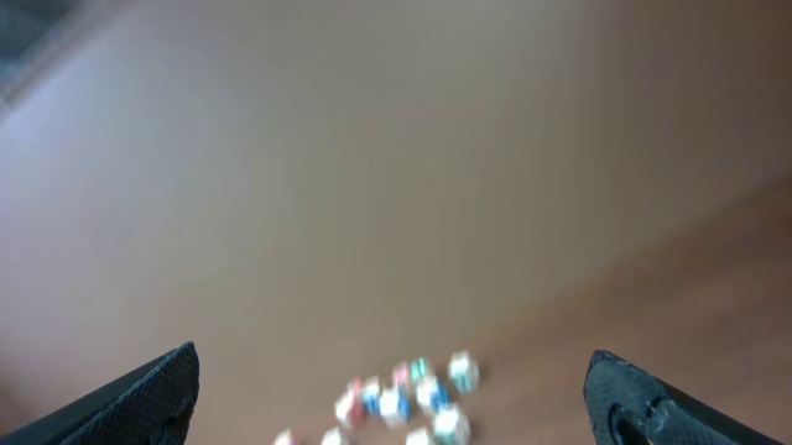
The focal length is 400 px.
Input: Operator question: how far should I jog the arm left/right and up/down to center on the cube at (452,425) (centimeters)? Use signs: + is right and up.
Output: [+6.9, -34.2]
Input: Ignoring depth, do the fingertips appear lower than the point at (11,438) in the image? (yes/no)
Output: No.
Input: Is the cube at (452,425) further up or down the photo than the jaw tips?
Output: Down.
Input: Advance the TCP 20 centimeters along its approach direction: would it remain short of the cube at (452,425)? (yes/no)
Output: Yes.
